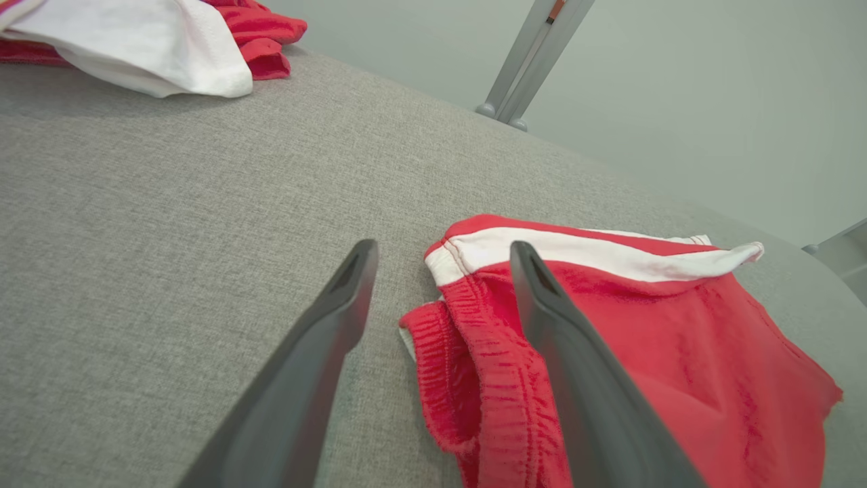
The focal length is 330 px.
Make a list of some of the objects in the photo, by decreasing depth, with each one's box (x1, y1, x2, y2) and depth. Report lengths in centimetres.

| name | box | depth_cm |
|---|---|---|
| red cloth | [0, 0, 307, 80] | 25.1 |
| white cloth | [0, 0, 253, 98] | 17.0 |

